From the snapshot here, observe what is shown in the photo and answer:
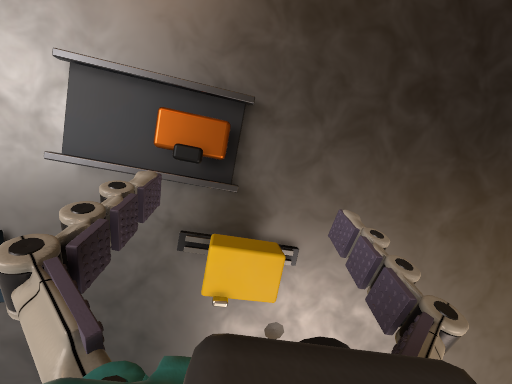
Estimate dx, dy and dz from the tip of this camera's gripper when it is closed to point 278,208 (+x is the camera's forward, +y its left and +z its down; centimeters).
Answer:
(19.2, -3.8, 1.6)

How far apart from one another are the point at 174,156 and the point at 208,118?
0.207 feet

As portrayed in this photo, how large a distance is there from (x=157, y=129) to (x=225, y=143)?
0.272 feet

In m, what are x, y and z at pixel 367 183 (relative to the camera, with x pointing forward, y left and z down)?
(0.355, -0.177, -0.013)

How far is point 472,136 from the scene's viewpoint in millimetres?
367

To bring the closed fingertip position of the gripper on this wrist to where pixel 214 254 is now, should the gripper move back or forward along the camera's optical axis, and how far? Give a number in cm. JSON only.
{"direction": "forward", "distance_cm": 10.0}

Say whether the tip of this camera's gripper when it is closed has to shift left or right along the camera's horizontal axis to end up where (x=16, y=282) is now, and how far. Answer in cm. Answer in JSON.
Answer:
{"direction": "left", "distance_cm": 6.5}

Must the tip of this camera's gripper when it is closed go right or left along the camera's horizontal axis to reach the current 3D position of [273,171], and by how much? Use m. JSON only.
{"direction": "right", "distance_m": 0.029}

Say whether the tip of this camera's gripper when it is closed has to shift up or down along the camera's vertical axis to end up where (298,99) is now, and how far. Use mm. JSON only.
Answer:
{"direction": "up", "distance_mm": 143}

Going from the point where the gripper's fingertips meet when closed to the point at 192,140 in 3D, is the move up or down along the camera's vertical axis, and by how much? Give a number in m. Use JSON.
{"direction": "up", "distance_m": 0.074}

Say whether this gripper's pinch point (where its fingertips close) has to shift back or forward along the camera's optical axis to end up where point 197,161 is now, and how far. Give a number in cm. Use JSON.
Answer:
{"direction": "forward", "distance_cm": 12.3}

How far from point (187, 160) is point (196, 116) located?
0.056 meters

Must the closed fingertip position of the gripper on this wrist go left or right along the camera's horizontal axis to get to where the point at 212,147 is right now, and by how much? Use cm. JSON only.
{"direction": "left", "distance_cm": 5.1}

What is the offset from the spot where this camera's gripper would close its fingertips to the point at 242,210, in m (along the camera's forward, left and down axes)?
(0.186, 0.017, 0.018)

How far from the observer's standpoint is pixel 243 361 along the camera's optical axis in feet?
0.067

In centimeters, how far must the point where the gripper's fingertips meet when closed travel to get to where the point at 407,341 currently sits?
10.1

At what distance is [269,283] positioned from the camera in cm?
26.3

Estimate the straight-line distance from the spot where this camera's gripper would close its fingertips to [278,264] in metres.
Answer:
0.138

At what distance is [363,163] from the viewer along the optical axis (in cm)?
34.9

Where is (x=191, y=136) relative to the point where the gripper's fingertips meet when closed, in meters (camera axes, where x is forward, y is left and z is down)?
(0.128, 0.076, -0.078)
